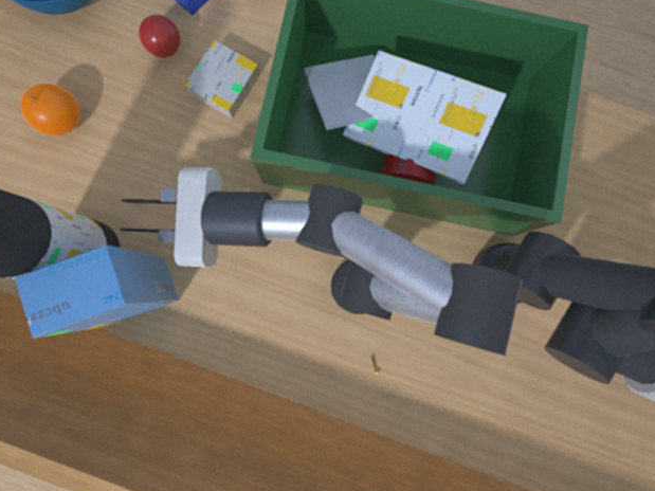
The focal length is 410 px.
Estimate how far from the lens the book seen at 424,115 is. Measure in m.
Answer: 0.529 m
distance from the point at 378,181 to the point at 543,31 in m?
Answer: 0.301 m
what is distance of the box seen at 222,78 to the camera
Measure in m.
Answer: 0.588 m
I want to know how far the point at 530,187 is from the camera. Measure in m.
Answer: 0.556 m
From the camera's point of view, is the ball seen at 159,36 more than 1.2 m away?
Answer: Nope
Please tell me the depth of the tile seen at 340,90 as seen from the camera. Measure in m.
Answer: 0.559 m
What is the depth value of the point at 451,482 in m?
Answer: 0.782 m
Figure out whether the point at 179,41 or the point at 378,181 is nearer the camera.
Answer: The point at 378,181
